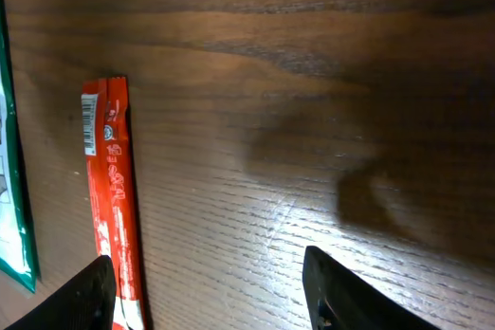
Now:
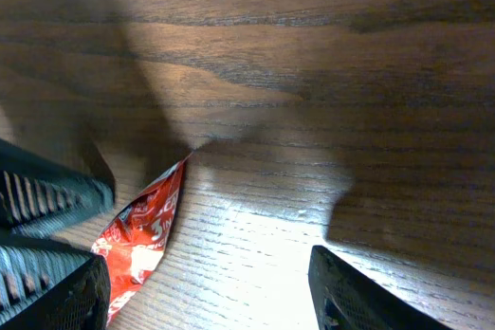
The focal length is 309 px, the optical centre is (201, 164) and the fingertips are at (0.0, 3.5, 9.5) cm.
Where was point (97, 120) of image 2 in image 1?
[145, 111]
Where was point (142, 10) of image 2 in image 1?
out of view
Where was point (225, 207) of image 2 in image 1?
[277, 201]
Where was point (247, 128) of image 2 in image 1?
[307, 120]
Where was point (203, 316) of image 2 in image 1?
[248, 311]
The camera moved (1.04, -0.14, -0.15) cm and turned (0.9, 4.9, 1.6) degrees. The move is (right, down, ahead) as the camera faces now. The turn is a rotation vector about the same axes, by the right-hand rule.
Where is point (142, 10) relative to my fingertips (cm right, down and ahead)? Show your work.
Same point in image 1: out of view, so can't triangulate
Estimated depth ~ 12.5 cm
Right of the camera = (x - centre x) * depth / focal length = (142 - 201) * 12.5 / 309 = -2.4 cm
Down from the camera = (y - centre y) * depth / focal length = (10 - 164) * 12.5 / 309 = -6.2 cm
Offset = (right, down, depth) - fingertips = (-2.4, -6.2, 12.5) - (0.0, 3.5, 9.5) = (-2.4, -9.7, 3.0) cm
Between the fingers? no
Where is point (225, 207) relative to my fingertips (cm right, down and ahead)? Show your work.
Same point in image 1: (277, 201)
Lens distortion: small
Corrected for the turn = (277, 201) rotated by (-0.9, -4.9, -1.6) degrees = (251, 204)
Shift in x = 251 - 225 = 26 px
Pixels from centre = 251 - 201 = 50 px
Depth = (focal length * move right - pixels from centre * move ahead) / shift = (309 * 1.04 - 50 * (-0.15)) / 26 = (321.36 - (-7.5)) / 26 = 328.86 / 26 = 12.6 cm
Right of the camera = (x - centre x) * depth / focal length = (225 - 201) * 12.6 / 309 = 1.0 cm
Down from the camera = (y - centre y) * depth / focal length = (207 - 164) * 12.6 / 309 = 1.8 cm
Offset = (right, down, depth) - fingertips = (1.0, 1.8, 12.6) - (0.0, 3.5, 9.5) = (1.0, -1.7, 3.1) cm
Between the fingers? no
